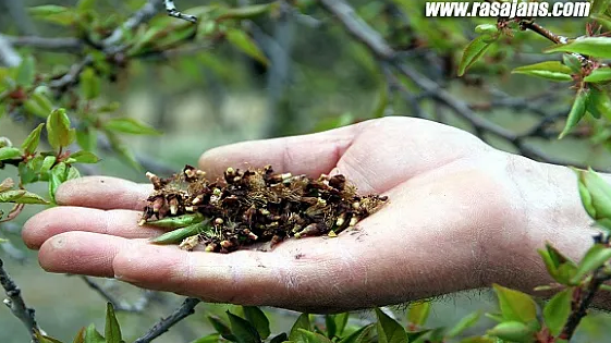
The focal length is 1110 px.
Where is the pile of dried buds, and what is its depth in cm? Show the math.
Position in the image: (251, 207)
Edge pixels: (144, 211), (386, 200)
Span in the image = √((386 - 144)² + (211 - 200)²) = 242 px
Actual span ≈ 7.8 cm
Depth = focal length · actual span / span in the image = 1110 · 7.8 / 242 = 35.8 cm
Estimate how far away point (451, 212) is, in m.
0.327
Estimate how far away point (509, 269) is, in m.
0.322
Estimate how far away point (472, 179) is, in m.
0.339
